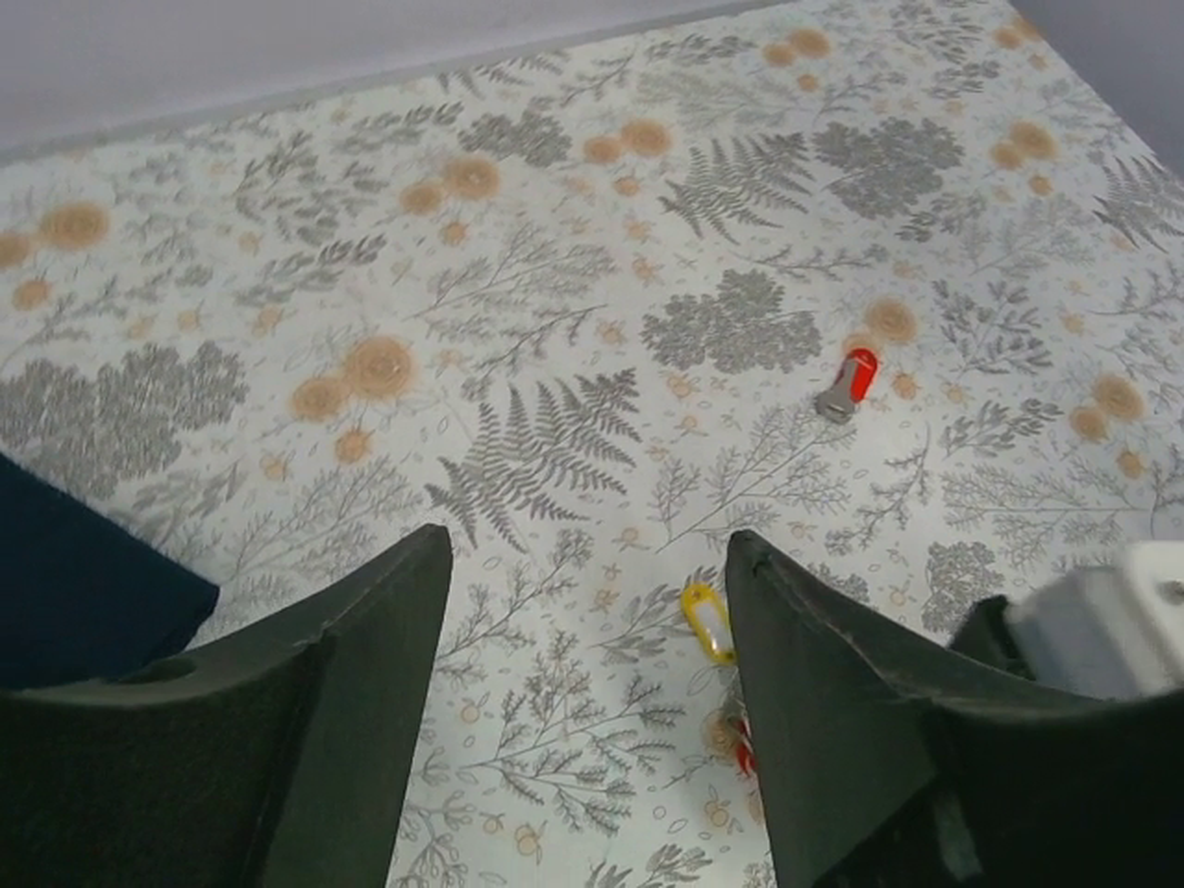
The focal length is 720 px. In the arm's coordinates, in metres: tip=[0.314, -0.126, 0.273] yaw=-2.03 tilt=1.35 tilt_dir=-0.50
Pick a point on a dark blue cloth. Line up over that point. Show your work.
Dark blue cloth: pixel (97, 605)
Going straight down, the gripper lands at: (499, 708)
Offset right in the picture ≈ -0.198 m
Offset up in the picture ≈ 0.039 m
Picture right, in the arm's axes = (cos(yaw), sin(yaw)) = (cos(-2.03), sin(-2.03)) = (-0.443, -0.896)
Picture up, in the arm's axes = (-sin(yaw), cos(yaw)) = (0.896, -0.443)
Move = offset right × picture right + offset up × picture up = -0.198 × (-0.443, -0.896) + 0.039 × (0.896, -0.443) = (0.123, 0.160) m
Target = tip + move = (0.314, -0.126) + (0.123, 0.160) = (0.437, 0.034) m
Distance to move = √(0.123² + 0.160²) = 0.202 m
Lined up before moving (within 0.02 m)? 0.202 ≥ 0.02, so no
